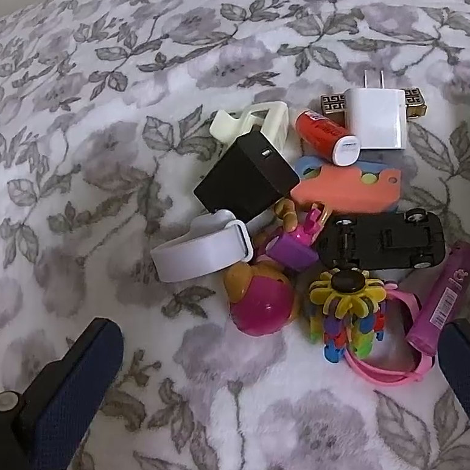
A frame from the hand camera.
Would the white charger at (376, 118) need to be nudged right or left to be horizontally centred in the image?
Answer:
Left.
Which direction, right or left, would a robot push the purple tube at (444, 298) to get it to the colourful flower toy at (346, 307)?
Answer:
Left.
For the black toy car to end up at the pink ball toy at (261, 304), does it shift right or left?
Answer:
Left.
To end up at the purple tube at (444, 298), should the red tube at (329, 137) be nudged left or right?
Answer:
Right.
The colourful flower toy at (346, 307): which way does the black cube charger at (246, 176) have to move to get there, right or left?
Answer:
Right.
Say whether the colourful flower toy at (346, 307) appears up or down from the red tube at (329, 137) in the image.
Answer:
Down.
